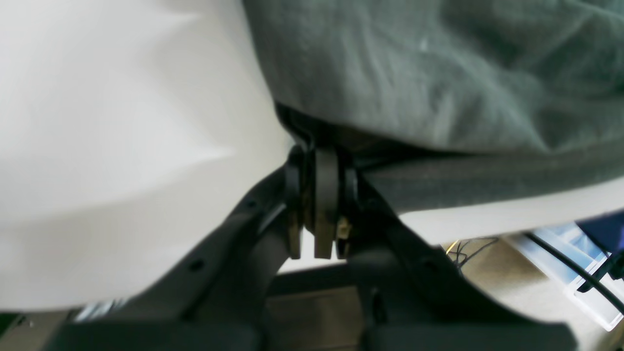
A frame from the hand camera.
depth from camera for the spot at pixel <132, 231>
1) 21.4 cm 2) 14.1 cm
2

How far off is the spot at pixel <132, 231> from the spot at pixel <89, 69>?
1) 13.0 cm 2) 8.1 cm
2

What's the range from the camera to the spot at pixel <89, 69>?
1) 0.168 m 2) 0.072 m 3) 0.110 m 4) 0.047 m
3

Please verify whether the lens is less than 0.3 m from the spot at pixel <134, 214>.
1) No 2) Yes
2

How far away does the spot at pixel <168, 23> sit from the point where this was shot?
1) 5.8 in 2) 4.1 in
2

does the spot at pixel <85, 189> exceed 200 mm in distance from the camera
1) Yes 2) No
2

